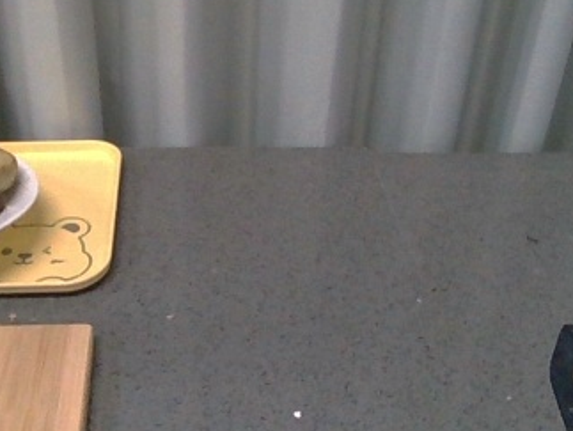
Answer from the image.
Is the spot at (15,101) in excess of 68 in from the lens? no
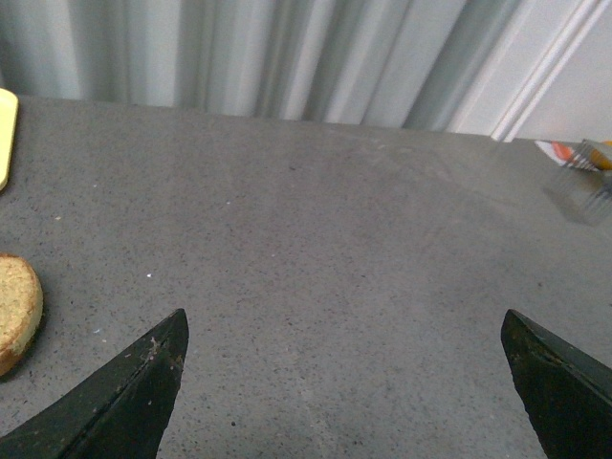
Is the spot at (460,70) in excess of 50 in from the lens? no
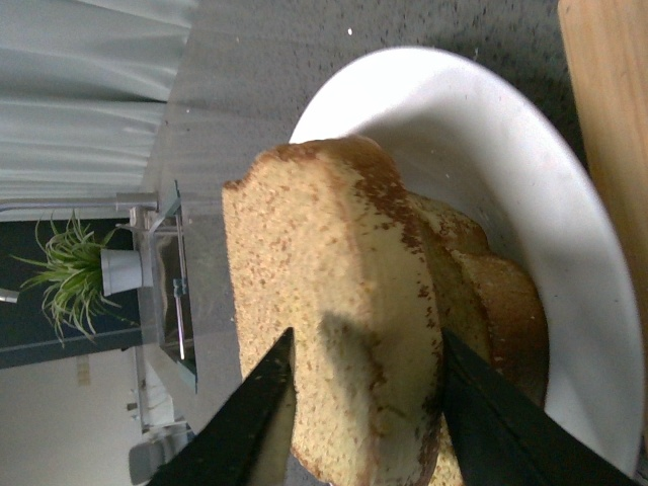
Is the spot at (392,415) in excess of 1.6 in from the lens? yes
